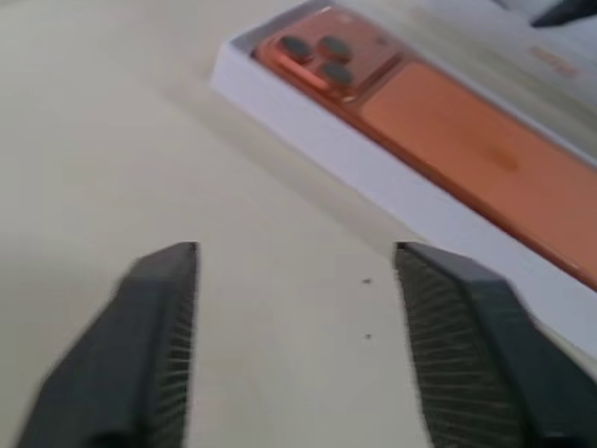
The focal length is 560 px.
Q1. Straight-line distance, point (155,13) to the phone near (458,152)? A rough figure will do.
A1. 15 cm.

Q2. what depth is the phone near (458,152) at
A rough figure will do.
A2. 23 cm.

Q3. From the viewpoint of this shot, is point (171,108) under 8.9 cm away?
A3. No.

